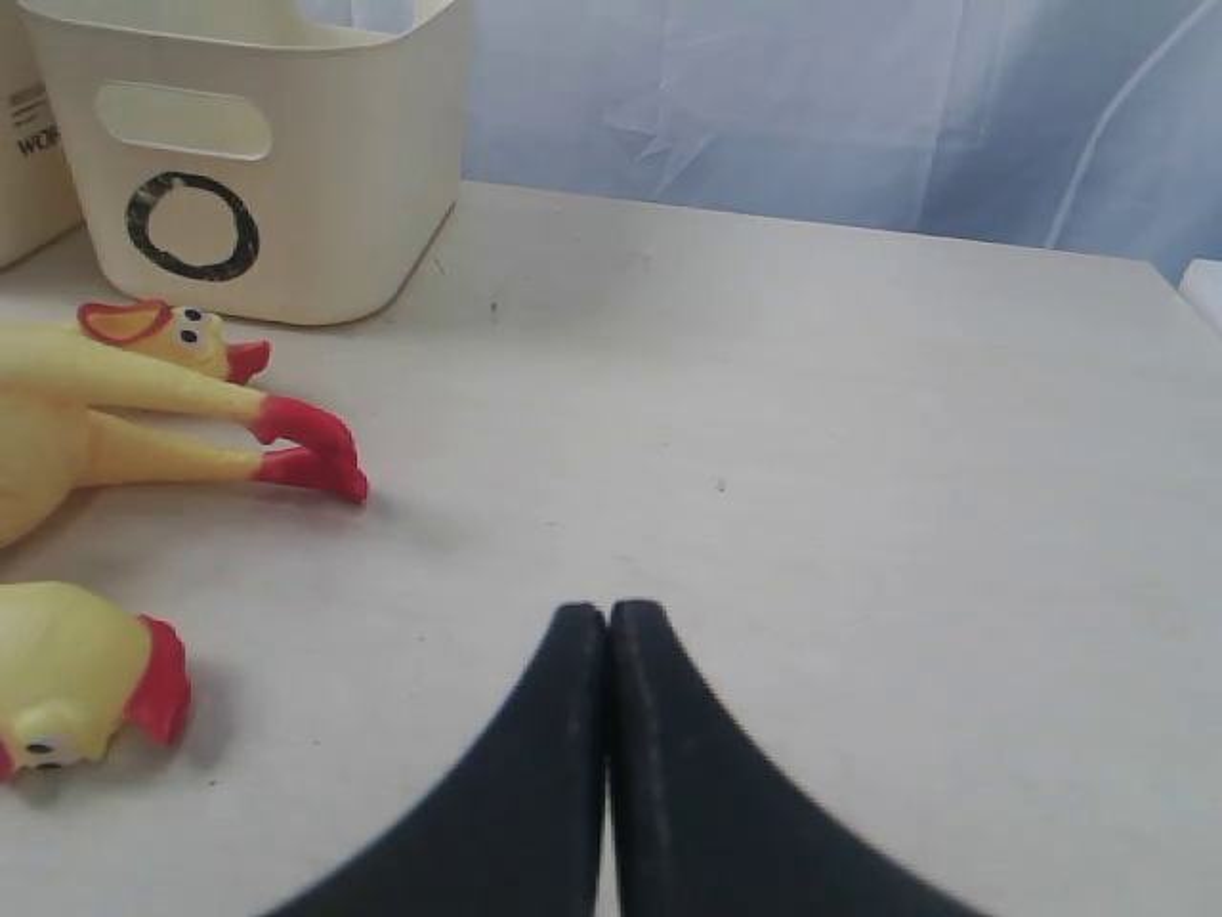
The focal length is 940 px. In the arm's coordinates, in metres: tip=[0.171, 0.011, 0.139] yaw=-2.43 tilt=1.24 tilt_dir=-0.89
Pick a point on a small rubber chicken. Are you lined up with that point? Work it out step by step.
Small rubber chicken: at (86, 667)
Spot straight below the gripper: below the image
Gap right in the image: about -0.133 m
Gap up in the image: about 0.092 m
Image right, in the arm's axes = (cos(yaw), sin(yaw)) = (cos(-2.43), sin(-2.43)) = (-0.757, -0.653)
Image up, in the arm's axes = (-sin(yaw), cos(yaw)) = (0.653, -0.757)
Move = gap right * image right + gap up * image up = -0.133 * (-0.757, -0.653) + 0.092 * (0.653, -0.757) = (0.161, 0.017) m
Target = tip + move = (0.171, 0.011) + (0.161, 0.017) = (0.332, 0.028) m
Length of the move = sqrt(0.161^2 + 0.017^2) = 0.162 m
Lined up (within 0.02 m)? 0.162 >= 0.02, so no
